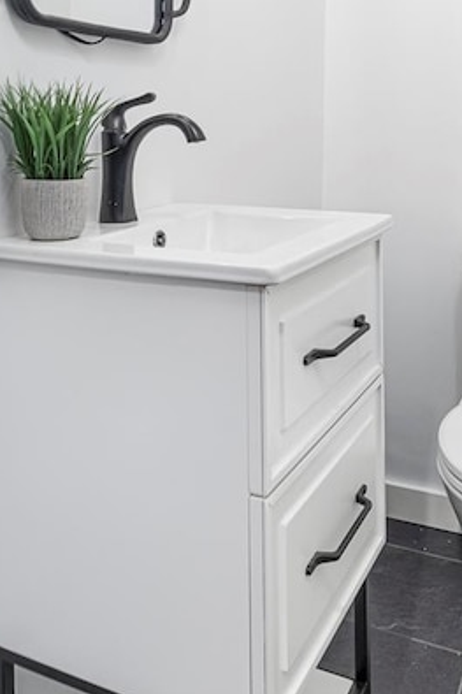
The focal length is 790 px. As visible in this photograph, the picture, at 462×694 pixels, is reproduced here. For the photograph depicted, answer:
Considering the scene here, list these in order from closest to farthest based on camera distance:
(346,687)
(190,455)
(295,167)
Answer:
(190,455) → (346,687) → (295,167)

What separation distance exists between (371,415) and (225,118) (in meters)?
0.78

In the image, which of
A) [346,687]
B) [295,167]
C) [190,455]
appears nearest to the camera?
[190,455]

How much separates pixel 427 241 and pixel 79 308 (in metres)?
1.41

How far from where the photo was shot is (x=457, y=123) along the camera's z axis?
211 centimetres

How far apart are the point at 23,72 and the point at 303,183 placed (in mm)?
1155

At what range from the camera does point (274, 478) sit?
0.99m

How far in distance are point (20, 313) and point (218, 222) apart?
1.66 ft

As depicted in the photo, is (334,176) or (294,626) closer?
(294,626)

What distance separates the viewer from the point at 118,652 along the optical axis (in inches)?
44.7

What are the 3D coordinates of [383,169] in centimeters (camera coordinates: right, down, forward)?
(45, -52, 224)

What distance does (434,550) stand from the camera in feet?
7.36

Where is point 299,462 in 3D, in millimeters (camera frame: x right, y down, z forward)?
(91, 142, 1060)

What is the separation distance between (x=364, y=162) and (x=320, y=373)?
1317 mm

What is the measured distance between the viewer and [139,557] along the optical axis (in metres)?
1.08

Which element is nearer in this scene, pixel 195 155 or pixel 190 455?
pixel 190 455

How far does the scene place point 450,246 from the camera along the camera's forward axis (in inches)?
86.1

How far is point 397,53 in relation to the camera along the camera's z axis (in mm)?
2148

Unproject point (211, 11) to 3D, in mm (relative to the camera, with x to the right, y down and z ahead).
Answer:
(-42, -730, 1630)

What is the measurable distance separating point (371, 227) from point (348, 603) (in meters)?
0.58

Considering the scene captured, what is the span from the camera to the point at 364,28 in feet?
7.15

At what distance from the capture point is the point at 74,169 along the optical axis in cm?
110

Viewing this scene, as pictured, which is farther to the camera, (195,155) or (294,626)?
(195,155)
